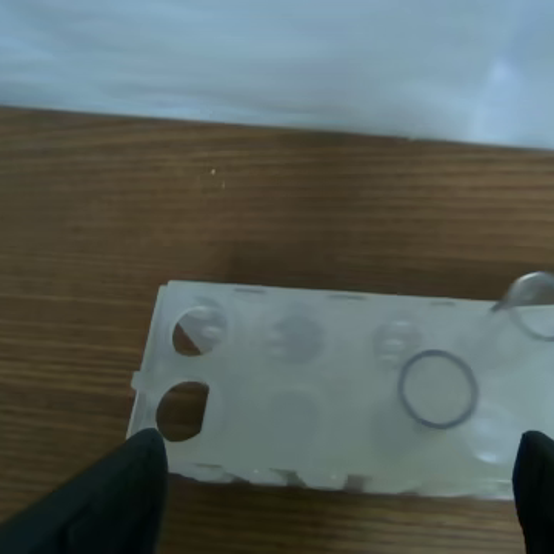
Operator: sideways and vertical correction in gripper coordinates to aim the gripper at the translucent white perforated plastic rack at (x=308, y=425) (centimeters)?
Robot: 1.0 centimeters to the left; 2.8 centimeters down.
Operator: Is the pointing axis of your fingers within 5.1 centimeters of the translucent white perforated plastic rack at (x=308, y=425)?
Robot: Yes.
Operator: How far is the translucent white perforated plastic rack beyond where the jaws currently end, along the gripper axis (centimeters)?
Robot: 4.0 centimeters.
